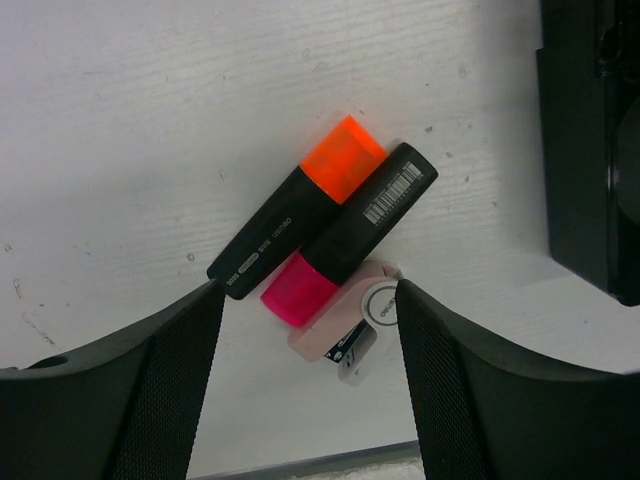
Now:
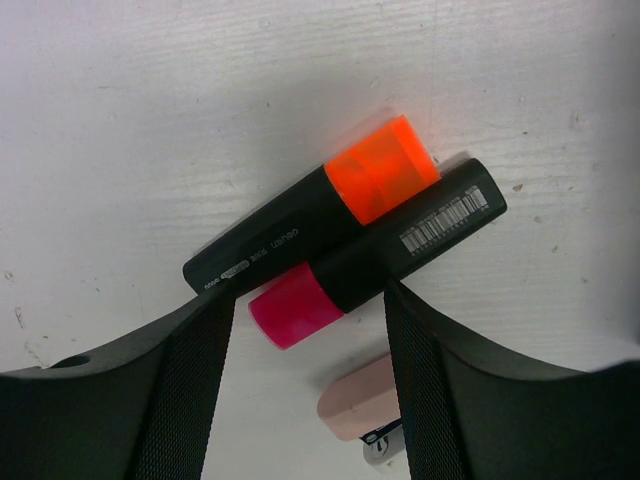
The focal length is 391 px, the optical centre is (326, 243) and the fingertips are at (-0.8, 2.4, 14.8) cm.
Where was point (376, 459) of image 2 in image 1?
[345, 373]
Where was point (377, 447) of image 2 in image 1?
[346, 364]
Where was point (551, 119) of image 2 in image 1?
[444, 72]
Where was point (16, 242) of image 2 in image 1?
[15, 216]
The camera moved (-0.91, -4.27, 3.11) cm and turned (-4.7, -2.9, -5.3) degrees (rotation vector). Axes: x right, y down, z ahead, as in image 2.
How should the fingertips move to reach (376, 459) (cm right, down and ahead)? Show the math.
In image 1: (345, 373)
Lens distortion: small
Without the rotation = (345, 373) rotated by (4.7, 2.9, 5.3) degrees = (354, 341)
Shift in y = 341 - 459 = -118 px
Pixels from centre = 341 - 243 = 98 px
Depth = (focal length · move down - pixels from centre · move ahead) / shift = (391 · (-4.27) - 98 · 3.11) / (-118) = (-1669.57 - 304.78) / (-118) = -1974.35 / (-118) = 16.7 cm
Right of the camera = (x - centre x) · depth / focal length = (376 - 326) · 16.7 / 391 = 2.1 cm
Down from the camera = (y - centre y) · depth / focal length = (459 - 243) · 16.7 / 391 = 9.2 cm
From the fingertips = (right, down, depth) - fingertips = (2.1, 9.2, 16.7) - (-0.8, 2.4, 14.8) = (2.9, 6.8, 1.9) cm
Is that point where the fingertips would close? no
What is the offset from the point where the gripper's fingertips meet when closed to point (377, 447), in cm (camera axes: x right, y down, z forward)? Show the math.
In image 1: (346, 364)
Lens distortion: small
Without the rotation = (346, 364) rotated by (4.7, 2.9, 5.3) degrees = (356, 332)
Shift in y = 332 - 447 = -115 px
Pixels from centre = 332 - 243 = 89 px
Depth = (focal length · move down - pixels from centre · move ahead) / shift = (391 · (-4.27) - 89 · 3.11) / (-115) = (-1669.57 - 276.79) / (-115) = -1946.36 / (-115) = 16.9 cm
Right of the camera ≈ 2.3 cm
Down from the camera ≈ 8.9 cm
From the fingertips = (right, down, depth) - fingertips = (2.3, 8.9, 16.9) - (-0.8, 2.4, 14.8) = (3.1, 6.5, 2.1) cm
Is that point where the fingertips would close? no
